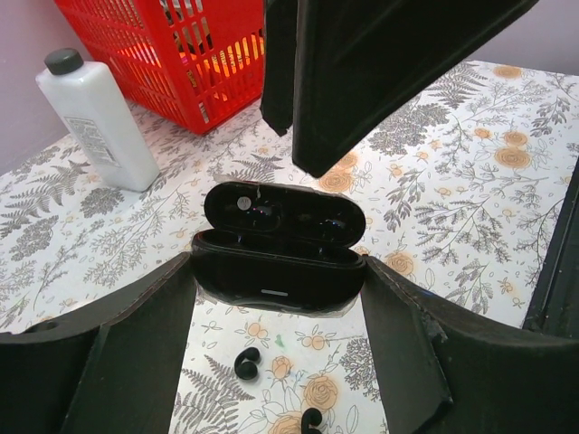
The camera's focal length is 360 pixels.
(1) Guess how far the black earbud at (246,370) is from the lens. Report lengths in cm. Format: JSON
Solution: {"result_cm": 29.8}
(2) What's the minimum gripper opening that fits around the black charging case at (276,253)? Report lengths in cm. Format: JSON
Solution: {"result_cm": 6.5}
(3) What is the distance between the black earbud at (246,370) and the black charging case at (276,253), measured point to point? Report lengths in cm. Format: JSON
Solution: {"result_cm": 20.5}
